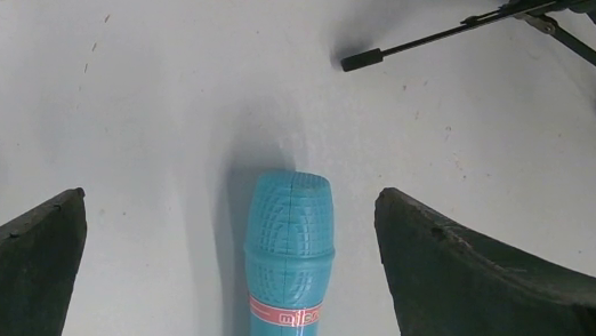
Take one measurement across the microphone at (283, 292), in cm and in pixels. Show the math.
Physical span ≈ 3.6 cm
Endpoints: (250, 292), (324, 292)
Apparent span = 324 − 250 = 74 px
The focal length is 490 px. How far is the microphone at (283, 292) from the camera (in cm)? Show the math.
Depth = focal length × physical span ÷ apparent span = 490 × 3.6 ÷ 74 = 23.8 cm
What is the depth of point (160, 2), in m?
0.249
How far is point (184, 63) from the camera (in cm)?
25.4
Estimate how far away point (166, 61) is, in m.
0.252
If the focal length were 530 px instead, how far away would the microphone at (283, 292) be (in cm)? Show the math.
Depth = focal length × physical span ÷ apparent span = 530 × 3.6 ÷ 74 = 25.8 cm
